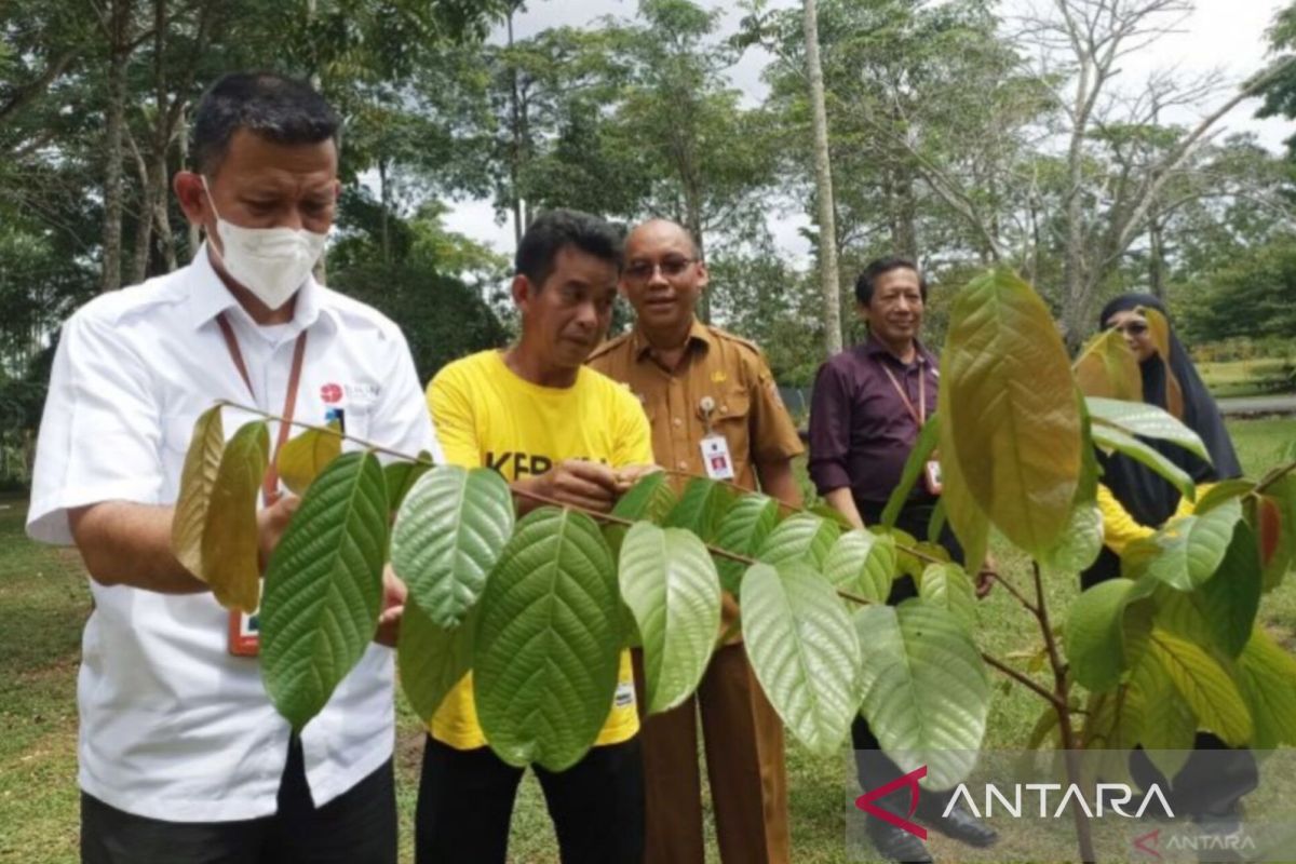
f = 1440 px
deeper of the yellow t-shirt and the black trousers seen at (900, 592) = black trousers
the yellow t-shirt size along longest axis (m) = 0.75
the white face mask distance from lens (m) = 2.06
